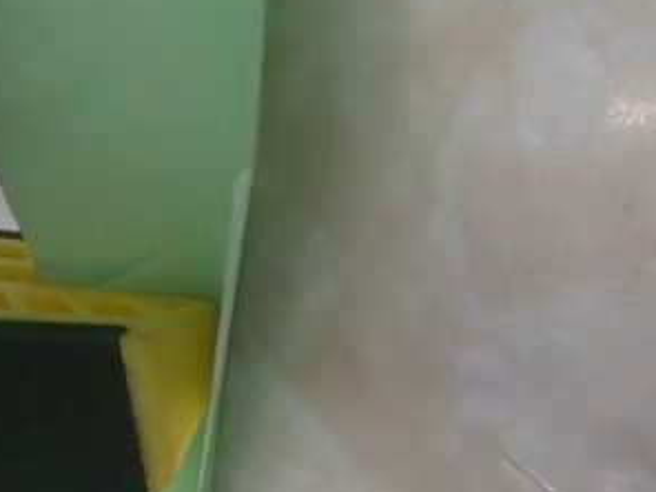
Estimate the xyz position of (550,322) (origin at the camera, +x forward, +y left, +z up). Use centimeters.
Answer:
(12.6, -3.3, -1.1)

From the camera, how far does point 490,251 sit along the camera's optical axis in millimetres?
134

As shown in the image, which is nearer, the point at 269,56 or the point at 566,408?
the point at 566,408

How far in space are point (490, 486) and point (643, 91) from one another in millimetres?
67

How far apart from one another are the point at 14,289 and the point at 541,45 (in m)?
0.101

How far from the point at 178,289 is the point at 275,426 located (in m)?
0.035

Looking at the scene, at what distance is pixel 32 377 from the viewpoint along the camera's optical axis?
0.144 m

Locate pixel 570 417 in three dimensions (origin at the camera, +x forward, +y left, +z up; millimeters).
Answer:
(125, -36, -25)

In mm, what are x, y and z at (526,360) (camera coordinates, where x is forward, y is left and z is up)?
(130, -30, -17)

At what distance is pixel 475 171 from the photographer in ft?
0.441

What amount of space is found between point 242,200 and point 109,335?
38mm

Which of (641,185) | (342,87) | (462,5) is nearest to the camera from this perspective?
(641,185)

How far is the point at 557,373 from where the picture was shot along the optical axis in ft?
0.413

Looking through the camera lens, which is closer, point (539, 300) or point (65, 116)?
point (539, 300)

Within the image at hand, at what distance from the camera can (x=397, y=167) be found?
14.7cm

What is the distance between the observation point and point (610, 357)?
0.388ft

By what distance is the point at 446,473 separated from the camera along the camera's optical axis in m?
0.146

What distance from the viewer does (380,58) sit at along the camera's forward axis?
14.8cm

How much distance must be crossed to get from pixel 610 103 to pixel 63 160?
98mm

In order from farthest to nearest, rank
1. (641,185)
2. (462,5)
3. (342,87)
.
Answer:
1. (342,87)
2. (462,5)
3. (641,185)

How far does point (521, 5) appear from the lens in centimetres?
12.5

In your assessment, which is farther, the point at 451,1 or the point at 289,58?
the point at 289,58

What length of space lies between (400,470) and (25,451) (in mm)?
64
